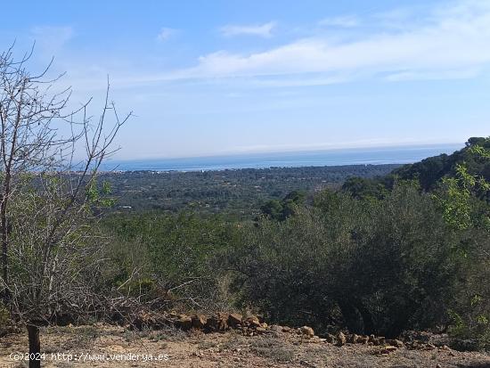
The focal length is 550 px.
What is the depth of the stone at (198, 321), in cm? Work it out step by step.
Edge pixels: (191, 322), (206, 322)
True size: about 29.2 cm
Apparent size = 206 - 191 = 15 px
Distance = focal length * true size / apparent size = 550 * 29.2 / 15 = 1070.7 cm
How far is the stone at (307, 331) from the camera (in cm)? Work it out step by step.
Edge pixels: (299, 331), (314, 332)
True size: about 26.6 cm
Apparent size = sqrt((314 - 299)^2 + (332 - 331)^2) = 15 px
Distance = focal length * true size / apparent size = 550 * 26.6 / 15 = 975.3 cm
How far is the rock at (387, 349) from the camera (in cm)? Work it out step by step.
Edge pixels: (376, 350), (397, 349)
True size: about 34.8 cm
Apparent size = sqrt((397 - 376)^2 + (350 - 349)^2) = 21 px
Distance = focal length * true size / apparent size = 550 * 34.8 / 21 = 911.4 cm
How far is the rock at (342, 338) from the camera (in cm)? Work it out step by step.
Edge pixels: (341, 331), (341, 346)
True size: about 25.5 cm
Apparent size = 346 - 331 = 15 px
Distance = focal length * true size / apparent size = 550 * 25.5 / 15 = 935.0 cm
